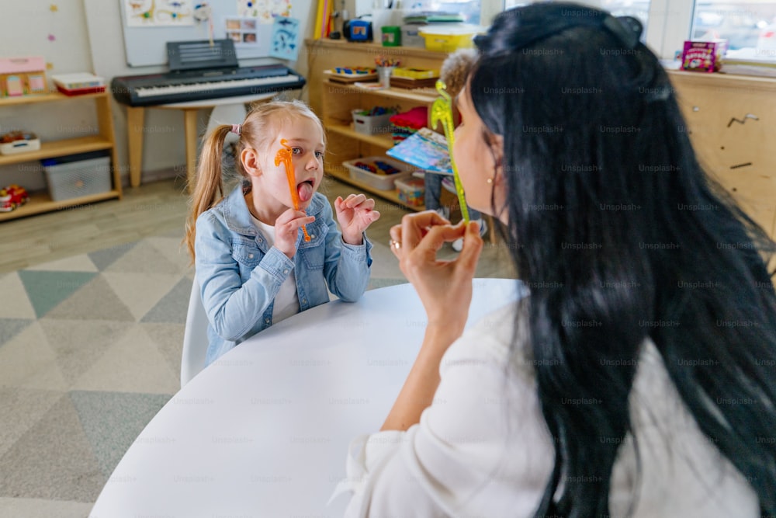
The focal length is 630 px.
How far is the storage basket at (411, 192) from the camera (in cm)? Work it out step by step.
Edges: (411, 176), (411, 207)
Actual size: about 17.5 cm
Apparent size = 207 - 176 = 31 px
Depth = focal length * actual size / apparent size = 630 * 17.5 / 31 = 355.6 cm
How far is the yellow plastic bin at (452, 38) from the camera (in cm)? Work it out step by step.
Edges: (418, 33), (479, 31)
Actual size: about 33.2 cm
Apparent size = sqrt((479 - 418)^2 + (33 - 31)^2) = 61 px
Depth = focal length * actual size / apparent size = 630 * 33.2 / 61 = 342.9 cm
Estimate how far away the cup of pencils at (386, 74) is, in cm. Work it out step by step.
Edges: (386, 57), (386, 89)
Actual size: about 18.6 cm
Apparent size = 89 - 57 = 32 px
Depth = focal length * actual size / apparent size = 630 * 18.6 / 32 = 366.2 cm
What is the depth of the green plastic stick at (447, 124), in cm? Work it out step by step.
Edges: (442, 81), (464, 221)
Actual size: about 24.8 cm
Apparent size = sqrt((464 - 442)^2 + (221 - 81)^2) = 142 px
Depth = focal length * actual size / apparent size = 630 * 24.8 / 142 = 110.0 cm
